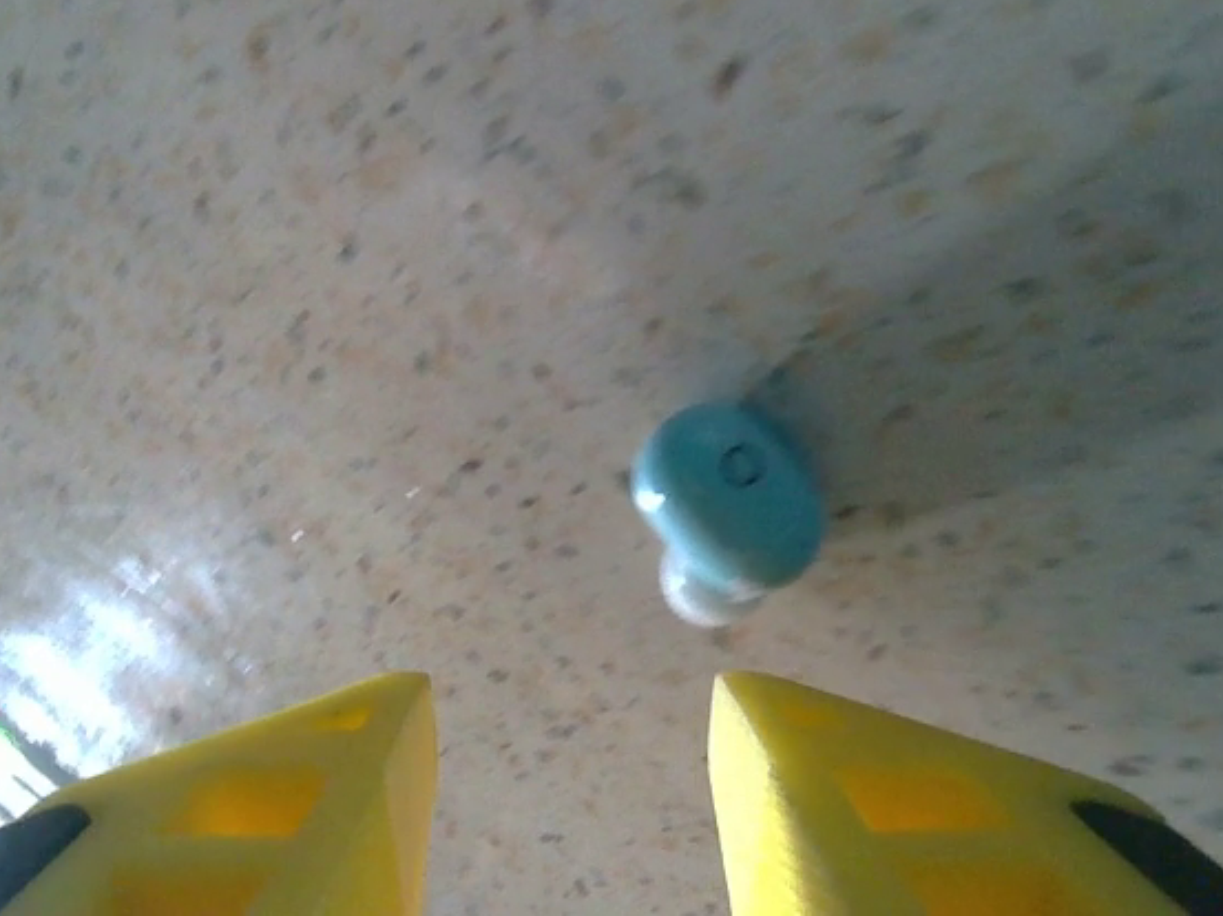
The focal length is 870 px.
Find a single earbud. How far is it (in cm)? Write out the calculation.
Position in the image: (730, 503)
Edges: (697, 406), (760, 599)
Size in the image = √((760 - 697)² + (599 - 406)²) = 203 px
Physical size ≈ 2.2 cm
Depth = focal length · physical size / size in the image = 870 · 2.2 / 203 = 9.4 cm
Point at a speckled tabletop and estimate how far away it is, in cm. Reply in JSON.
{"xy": [293, 189], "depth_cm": 10.9}
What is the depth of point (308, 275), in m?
0.11
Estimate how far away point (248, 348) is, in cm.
12.6
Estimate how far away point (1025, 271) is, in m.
0.08
